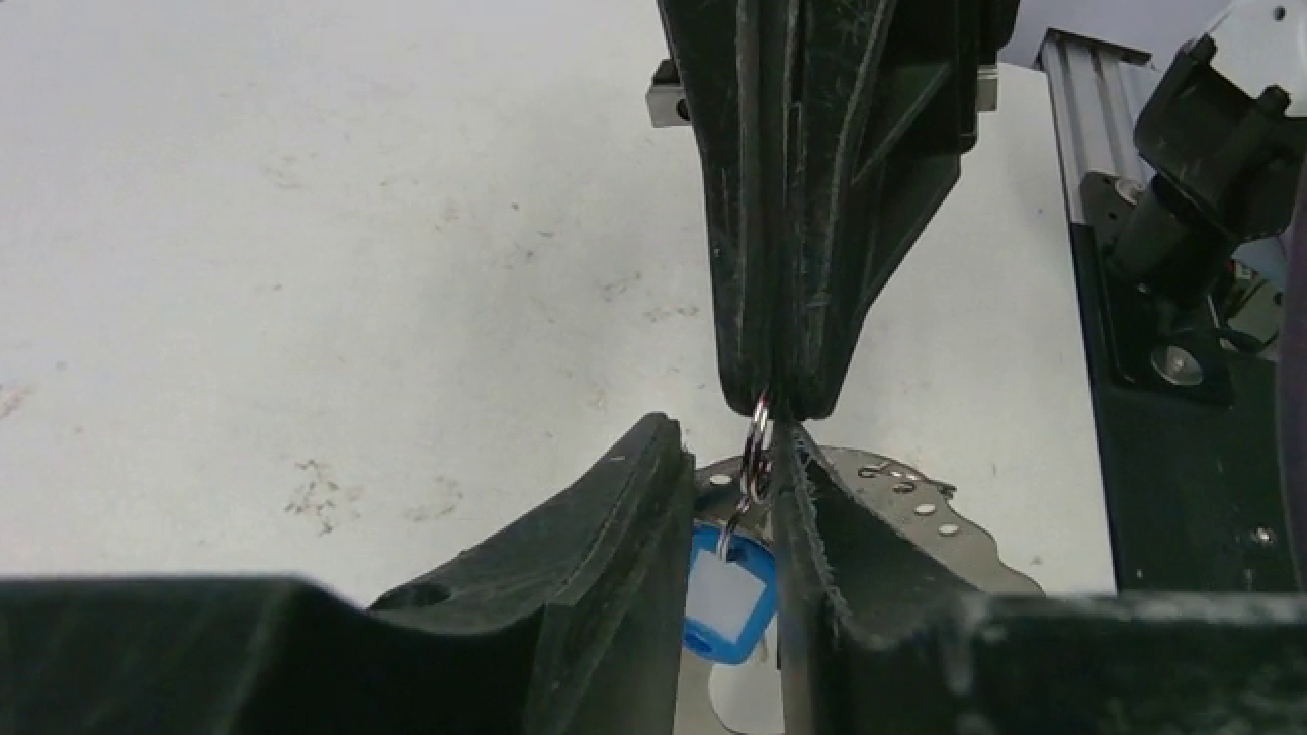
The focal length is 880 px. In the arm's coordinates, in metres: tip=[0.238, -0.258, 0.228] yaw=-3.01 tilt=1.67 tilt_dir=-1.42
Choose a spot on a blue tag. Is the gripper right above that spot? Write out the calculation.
Blue tag: at (731, 586)
Spot straight below the gripper: (723, 434)
Offset right in the picture ≈ 0.006 m
Offset up in the picture ≈ -0.012 m
Picture right, in the arm's axes = (cos(yaw), sin(yaw)) = (cos(-3.01), sin(-3.01)) = (-0.991, -0.131)
Picture up, in the arm's axes = (-sin(yaw), cos(yaw)) = (0.131, -0.991)
Move = offset right · picture right + offset up · picture up = 0.006 · (-0.991, -0.131) + (-0.012) · (0.131, -0.991) = (-0.008, 0.011) m
Target = tip + move = (0.238, -0.258) + (-0.008, 0.011) = (0.230, -0.247) m
Distance to move = √((-0.008)² + 0.011²) = 0.014 m
Lined up (within 0.02 m)? 0.014 < 0.02, so yes
